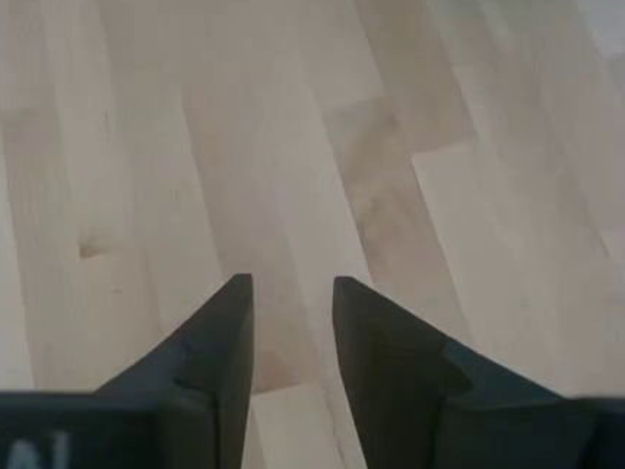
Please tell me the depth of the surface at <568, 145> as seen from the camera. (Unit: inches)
12.9 in
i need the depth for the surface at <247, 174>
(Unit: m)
0.323 m
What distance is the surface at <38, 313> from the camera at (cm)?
30.1 cm
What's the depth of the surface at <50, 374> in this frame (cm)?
29.4 cm
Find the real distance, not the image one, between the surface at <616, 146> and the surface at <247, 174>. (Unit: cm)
23.7 cm
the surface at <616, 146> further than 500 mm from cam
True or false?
False
